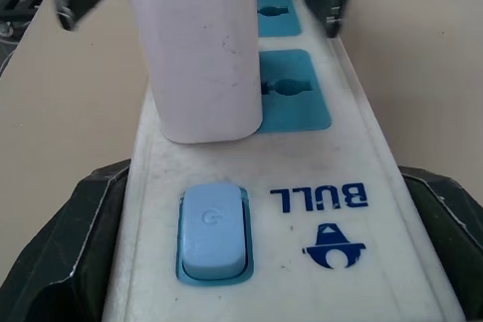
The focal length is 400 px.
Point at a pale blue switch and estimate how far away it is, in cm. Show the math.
Position in the image: (212, 220)
Edges: (213, 183), (213, 279)
Apparent size = 279 − 183 = 96 px
Real size ≈ 1.7 cm
Distance = focal length × real size / apparent size = 400 × 1.7 / 96 = 7.1 cm
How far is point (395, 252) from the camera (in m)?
0.066
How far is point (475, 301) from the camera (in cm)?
6.3
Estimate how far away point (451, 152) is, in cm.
13.2
